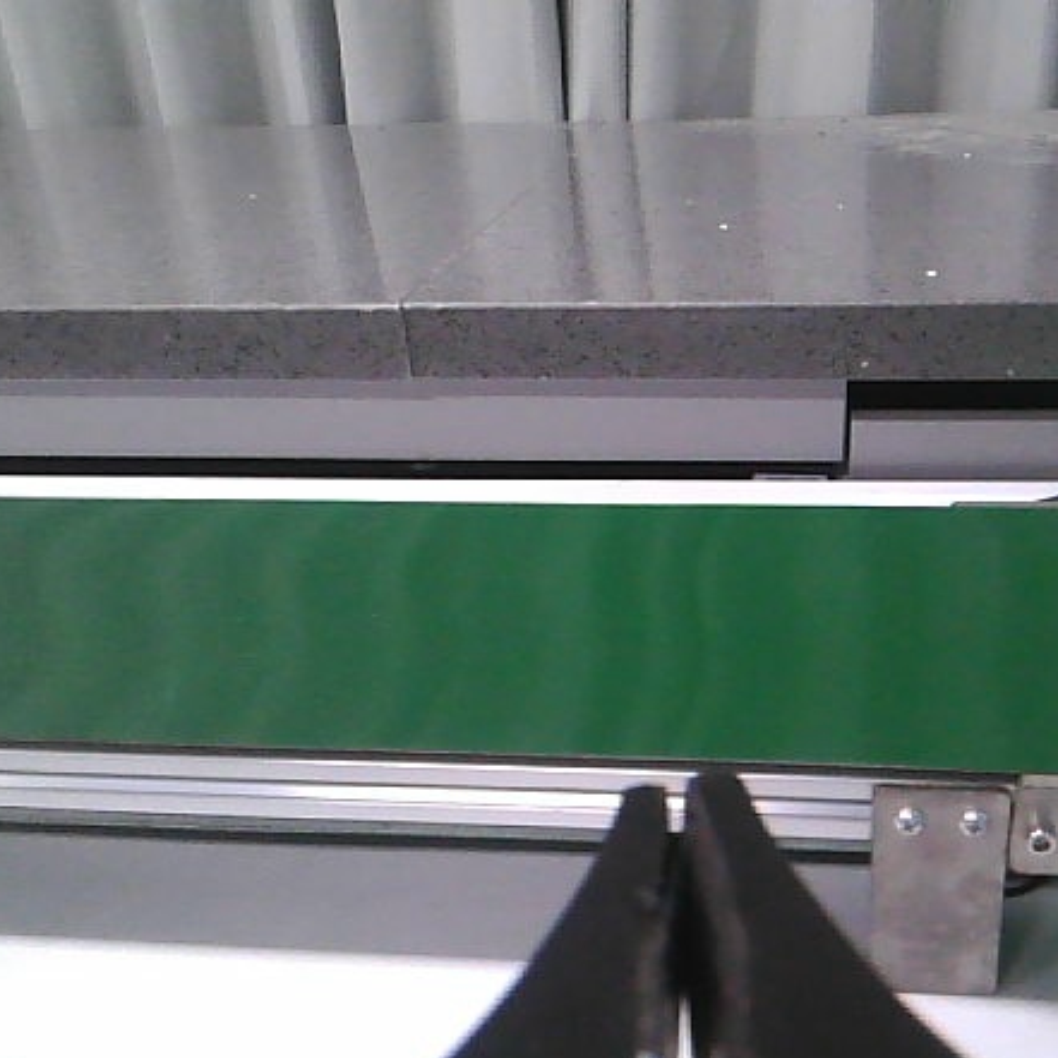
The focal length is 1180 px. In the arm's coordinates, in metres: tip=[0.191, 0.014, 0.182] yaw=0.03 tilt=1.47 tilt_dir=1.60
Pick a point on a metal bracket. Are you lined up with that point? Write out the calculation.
Metal bracket: pixel (944, 886)
Going straight down, the gripper lands: below the image
Error right in the image ≈ 0.062 m
Error up in the image ≈ 0.142 m
Image right, in the arm's axes = (cos(yaw), sin(yaw)) = (cos(0.03), sin(0.03)) = (1.000, 0.030)
Image up, in the arm's axes = (-sin(yaw), cos(yaw)) = (-0.030, 1.000)
Move = error right × image right + error up × image up = 0.062 × (1.000, 0.030) + 0.142 × (-0.030, 1.000) = (0.058, 0.144) m
New position = tip + move = (0.191, 0.014) + (0.058, 0.144) = (0.249, 0.158) m
Distance to move = √(0.058² + 0.144²) = 0.155 m
Lined up (within 0.02 m)? 0.155 ≥ 0.02, so no
